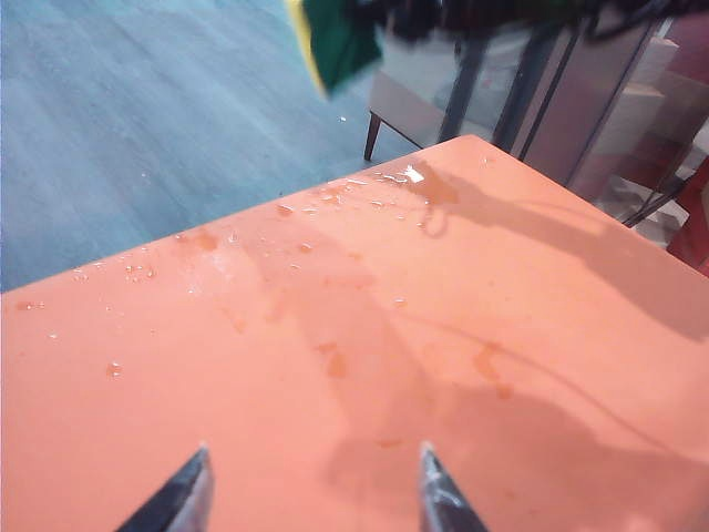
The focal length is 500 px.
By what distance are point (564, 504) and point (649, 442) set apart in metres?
0.104

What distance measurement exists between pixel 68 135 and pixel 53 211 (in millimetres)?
406

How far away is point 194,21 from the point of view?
256.3 cm

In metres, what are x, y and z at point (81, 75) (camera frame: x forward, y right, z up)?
(2.009, -1.123, 0.762)

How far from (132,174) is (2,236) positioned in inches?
16.41

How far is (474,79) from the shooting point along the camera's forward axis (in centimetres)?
78.9

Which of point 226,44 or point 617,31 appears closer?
point 617,31

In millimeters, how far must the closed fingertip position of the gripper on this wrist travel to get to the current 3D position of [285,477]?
264

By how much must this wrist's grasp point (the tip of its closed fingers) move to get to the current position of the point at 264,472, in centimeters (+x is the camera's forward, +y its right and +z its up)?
(23.9, -5.7, -9.8)

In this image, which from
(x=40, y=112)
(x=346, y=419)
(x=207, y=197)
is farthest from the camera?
(x=40, y=112)

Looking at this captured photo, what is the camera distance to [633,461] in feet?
1.267

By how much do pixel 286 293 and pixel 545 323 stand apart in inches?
9.71

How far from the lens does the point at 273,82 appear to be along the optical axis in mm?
2258

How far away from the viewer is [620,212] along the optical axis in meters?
2.043

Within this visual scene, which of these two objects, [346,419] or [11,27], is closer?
[346,419]

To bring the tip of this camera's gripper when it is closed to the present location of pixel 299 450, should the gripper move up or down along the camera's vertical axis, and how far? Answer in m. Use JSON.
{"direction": "down", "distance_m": 0.089}

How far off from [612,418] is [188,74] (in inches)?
87.21

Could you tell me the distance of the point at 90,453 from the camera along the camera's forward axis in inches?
12.77

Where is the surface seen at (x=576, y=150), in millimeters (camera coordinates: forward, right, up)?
(1071, 451, 249)

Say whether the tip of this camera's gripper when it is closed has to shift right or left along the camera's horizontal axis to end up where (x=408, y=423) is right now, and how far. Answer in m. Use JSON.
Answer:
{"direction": "right", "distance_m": 0.043}

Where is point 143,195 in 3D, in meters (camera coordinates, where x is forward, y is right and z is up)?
(1.569, -0.685, 0.223)

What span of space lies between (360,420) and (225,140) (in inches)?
66.32

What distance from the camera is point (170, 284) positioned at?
43.5 centimetres

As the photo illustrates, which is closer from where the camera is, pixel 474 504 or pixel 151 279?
pixel 474 504

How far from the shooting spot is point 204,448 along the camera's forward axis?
33.6cm

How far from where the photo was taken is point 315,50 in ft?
1.489

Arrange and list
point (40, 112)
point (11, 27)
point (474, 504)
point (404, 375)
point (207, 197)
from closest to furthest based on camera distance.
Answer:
point (474, 504), point (404, 375), point (207, 197), point (40, 112), point (11, 27)
